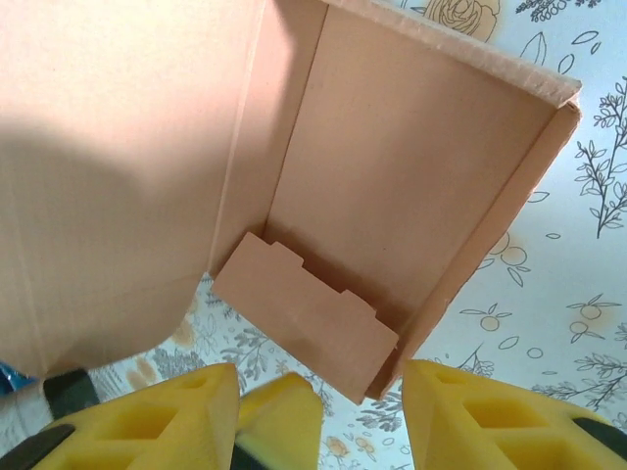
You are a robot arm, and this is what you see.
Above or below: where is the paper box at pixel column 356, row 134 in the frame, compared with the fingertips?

above

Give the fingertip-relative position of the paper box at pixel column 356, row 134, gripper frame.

right by 1.8 centimetres / up by 3.9 centimetres / forward by 10.8 centimetres

